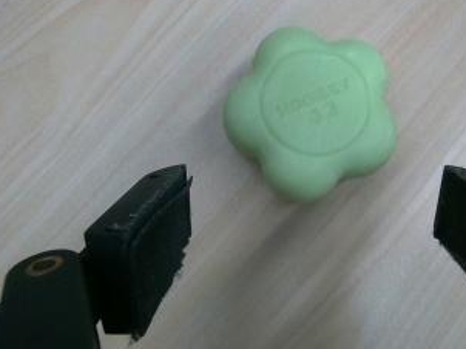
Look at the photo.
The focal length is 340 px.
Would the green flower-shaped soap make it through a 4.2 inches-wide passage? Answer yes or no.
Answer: yes
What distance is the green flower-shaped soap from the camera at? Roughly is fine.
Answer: about 5 inches
